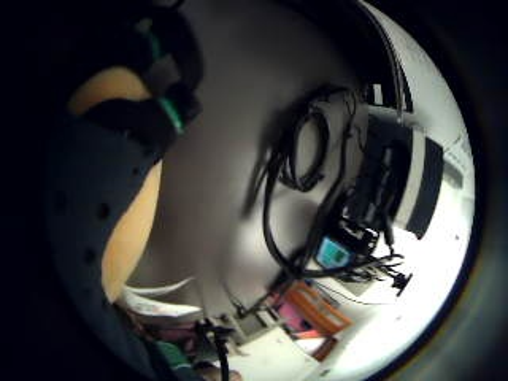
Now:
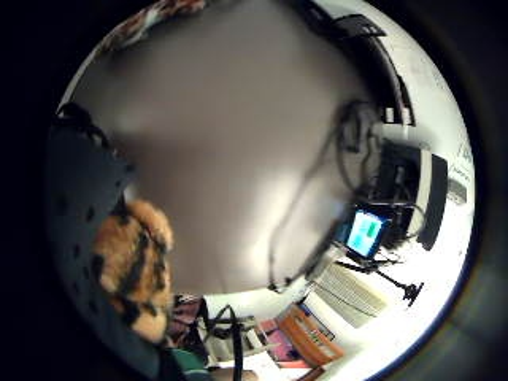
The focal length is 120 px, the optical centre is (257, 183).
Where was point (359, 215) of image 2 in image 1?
[326, 236]
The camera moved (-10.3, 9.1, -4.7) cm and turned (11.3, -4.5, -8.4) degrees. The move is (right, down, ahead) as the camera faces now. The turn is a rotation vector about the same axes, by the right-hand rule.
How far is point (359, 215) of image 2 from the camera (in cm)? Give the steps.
Same point in image 1: (326, 236)
Lens distortion: too large to triangulate
Estimated depth ~ 21.7 cm
